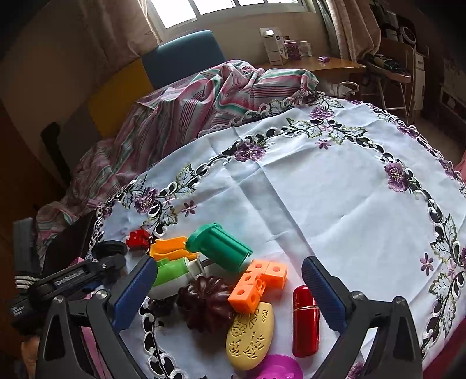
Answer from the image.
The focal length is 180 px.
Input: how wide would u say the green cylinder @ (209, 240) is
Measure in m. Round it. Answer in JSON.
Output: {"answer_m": 0.03}
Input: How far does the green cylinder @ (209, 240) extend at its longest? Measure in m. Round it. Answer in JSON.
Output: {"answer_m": 0.06}
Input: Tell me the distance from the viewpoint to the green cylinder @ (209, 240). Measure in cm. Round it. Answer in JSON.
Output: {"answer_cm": 19}
